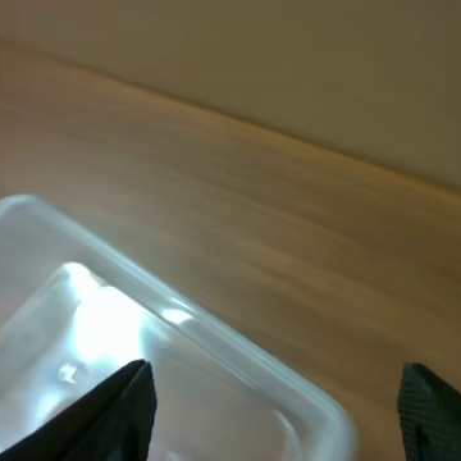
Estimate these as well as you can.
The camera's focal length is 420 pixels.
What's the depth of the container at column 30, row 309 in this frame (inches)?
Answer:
15.4 inches
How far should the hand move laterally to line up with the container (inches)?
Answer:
9.3 inches left
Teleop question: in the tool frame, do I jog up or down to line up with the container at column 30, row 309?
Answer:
down
